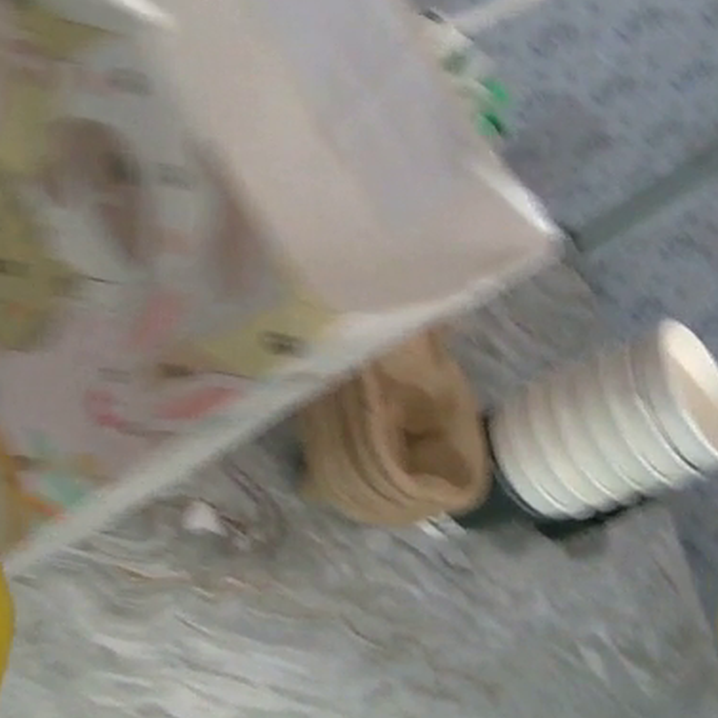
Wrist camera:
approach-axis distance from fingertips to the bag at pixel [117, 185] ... 0.075m
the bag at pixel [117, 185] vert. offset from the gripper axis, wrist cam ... up: 0.032m
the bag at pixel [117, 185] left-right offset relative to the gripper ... left: 0.049m
